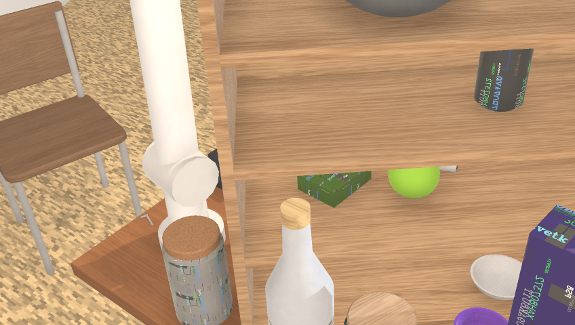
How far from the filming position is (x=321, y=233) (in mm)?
798

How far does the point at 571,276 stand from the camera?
0.582 metres

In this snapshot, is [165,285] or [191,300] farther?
[165,285]

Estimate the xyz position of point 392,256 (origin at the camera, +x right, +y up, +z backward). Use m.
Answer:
(0.132, -0.118, -0.772)

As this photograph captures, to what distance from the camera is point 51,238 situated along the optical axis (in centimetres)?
248.1

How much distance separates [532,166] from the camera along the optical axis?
2.936 ft

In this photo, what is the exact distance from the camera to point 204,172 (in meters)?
0.913

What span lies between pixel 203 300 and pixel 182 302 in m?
0.030

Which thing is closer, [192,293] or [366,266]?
[192,293]

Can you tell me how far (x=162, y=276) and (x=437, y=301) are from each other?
41.9cm

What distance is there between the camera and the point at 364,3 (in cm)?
63.2

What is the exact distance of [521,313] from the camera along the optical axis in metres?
0.648

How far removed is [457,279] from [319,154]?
13.76 inches

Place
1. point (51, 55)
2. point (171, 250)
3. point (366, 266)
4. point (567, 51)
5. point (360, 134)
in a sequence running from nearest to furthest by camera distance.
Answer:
point (360, 134)
point (171, 250)
point (567, 51)
point (366, 266)
point (51, 55)

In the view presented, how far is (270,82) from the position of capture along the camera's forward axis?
848mm

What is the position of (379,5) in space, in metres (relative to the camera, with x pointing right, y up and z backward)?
(0.093, 0.160, -0.623)

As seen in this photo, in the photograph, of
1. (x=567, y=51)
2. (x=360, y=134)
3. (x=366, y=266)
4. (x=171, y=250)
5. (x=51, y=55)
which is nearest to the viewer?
(x=360, y=134)

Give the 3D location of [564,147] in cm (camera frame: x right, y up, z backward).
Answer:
(31.0, 1.6, -68.8)

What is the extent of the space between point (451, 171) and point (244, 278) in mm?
339

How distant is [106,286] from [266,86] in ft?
1.323

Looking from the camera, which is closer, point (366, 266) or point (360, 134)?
point (360, 134)

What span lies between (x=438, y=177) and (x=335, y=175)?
0.138 metres

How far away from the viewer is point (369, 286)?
0.905 metres
